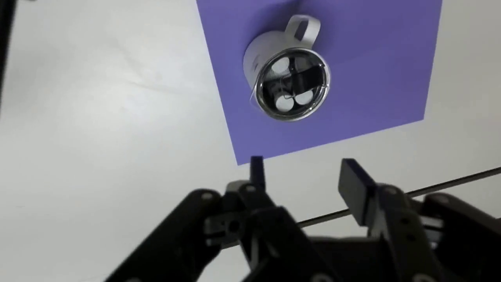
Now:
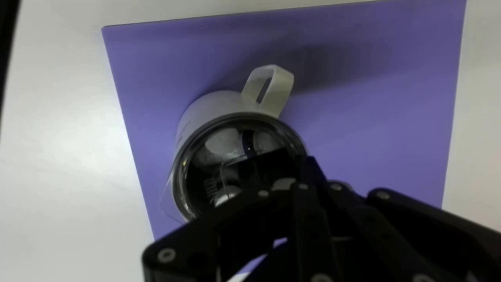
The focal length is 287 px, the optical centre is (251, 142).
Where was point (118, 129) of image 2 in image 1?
[206, 60]
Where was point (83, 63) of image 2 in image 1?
[184, 17]
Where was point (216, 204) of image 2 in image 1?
[277, 102]
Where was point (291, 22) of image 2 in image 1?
out of view
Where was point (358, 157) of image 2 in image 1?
[364, 72]
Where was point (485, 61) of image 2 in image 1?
out of view
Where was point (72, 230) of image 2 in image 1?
[180, 126]
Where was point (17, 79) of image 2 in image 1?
[146, 31]
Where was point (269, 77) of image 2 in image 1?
[305, 21]
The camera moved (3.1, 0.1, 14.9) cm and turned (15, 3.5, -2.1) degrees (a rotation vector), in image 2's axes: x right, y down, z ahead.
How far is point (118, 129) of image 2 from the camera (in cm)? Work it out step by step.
In image 1: (206, 60)
Lens distortion: small
Without the rotation = (206, 60) rotated by (-15, -3.5, 2.1) degrees = (192, 135)
Parallax in x = 192 - 118 = 74 px
Pixels from centre = 192 - 251 = -59 px
Depth = (focal length × move right - pixels from centre × move ahead) / parallax = (287 × 3.1 - (-59) × 14.9) / 74 = (889.7 - (-879.1)) / 74 = 1768.8 / 74 = 23.9 cm
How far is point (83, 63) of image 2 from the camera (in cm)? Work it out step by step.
In image 1: (184, 17)
Lens distortion: small
Without the rotation = (184, 17) rotated by (-15, -3.5, 2.1) degrees = (174, 95)
Parallax in x = 174 - 83 = 91 px
Pixels from centre = 174 - 251 = -77 px
Depth = (focal length × move right - pixels from centre × move ahead) / parallax = (287 × 3.1 - (-77) × 14.9) / 91 = (889.7 - (-1147.3)) / 91 = 2037 / 91 = 22.4 cm
